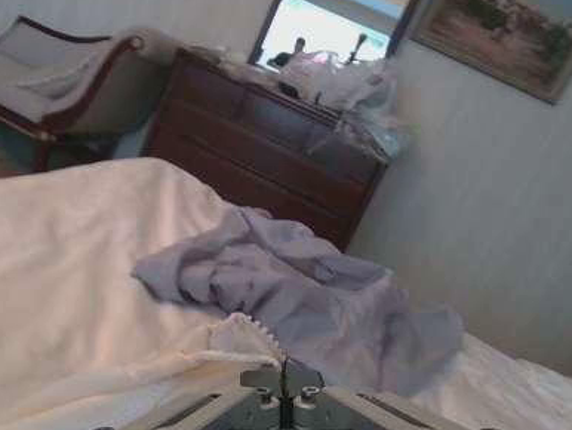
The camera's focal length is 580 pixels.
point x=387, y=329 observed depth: 0.89 m
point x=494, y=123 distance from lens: 3.06 m
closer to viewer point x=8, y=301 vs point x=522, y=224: point x=8, y=301
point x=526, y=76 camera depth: 3.00 m
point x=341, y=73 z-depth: 2.83 m
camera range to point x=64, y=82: 2.74 m
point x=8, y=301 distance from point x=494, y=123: 2.89 m
